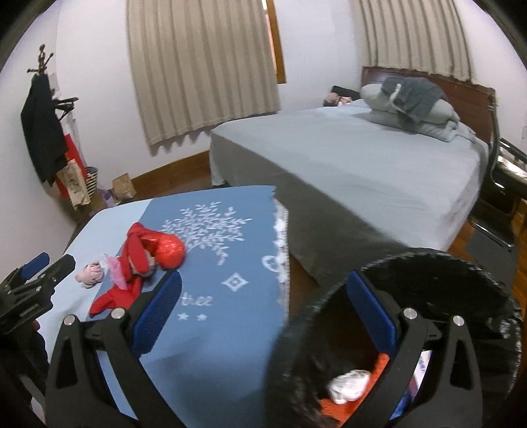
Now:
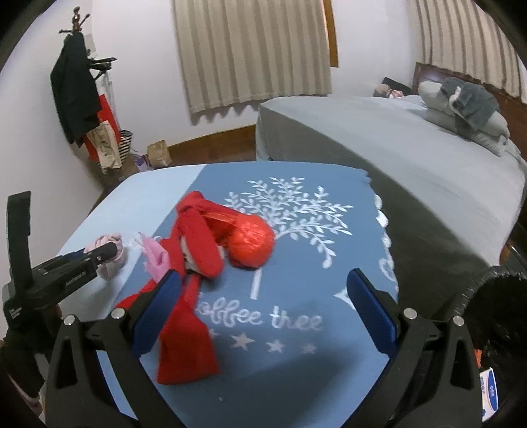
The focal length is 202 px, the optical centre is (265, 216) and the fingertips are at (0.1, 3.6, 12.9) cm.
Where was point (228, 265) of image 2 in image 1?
[159, 269]
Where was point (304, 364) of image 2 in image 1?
[198, 327]
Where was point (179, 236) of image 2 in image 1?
[127, 254]
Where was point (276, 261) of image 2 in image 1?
[188, 264]
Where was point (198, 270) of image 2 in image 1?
[139, 273]
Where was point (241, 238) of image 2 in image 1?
[162, 250]
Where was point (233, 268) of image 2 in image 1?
[161, 271]
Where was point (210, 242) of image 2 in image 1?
[143, 255]
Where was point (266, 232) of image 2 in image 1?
[178, 244]
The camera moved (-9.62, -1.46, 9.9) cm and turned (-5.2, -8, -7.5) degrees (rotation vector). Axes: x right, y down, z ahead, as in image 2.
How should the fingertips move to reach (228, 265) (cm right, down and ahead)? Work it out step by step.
Match in image 1: (159, 269)
Lens distortion: too large to triangulate
Estimated depth ≈ 21.5 cm
Right of the camera ≈ -4.1 cm
Down from the camera ≈ 5.4 cm
From the fingertips = (right, down, depth) - fingertips = (-4.1, 5.4, 21.5) - (0.1, 3.6, 12.9) = (-4.2, 1.8, 8.6) cm
Between the fingers? no
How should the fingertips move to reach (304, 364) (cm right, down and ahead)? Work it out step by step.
Match in image 1: (198, 327)
Lens distortion: too large to triangulate
Estimated depth ≈ 12.7 cm
Right of the camera ≈ 3.1 cm
Down from the camera ≈ 11.8 cm
From the fingertips = (right, down, depth) - fingertips = (3.1, 11.8, 12.7) - (0.1, 3.6, 12.9) = (3.0, 8.2, -0.2) cm
Between the fingers? no
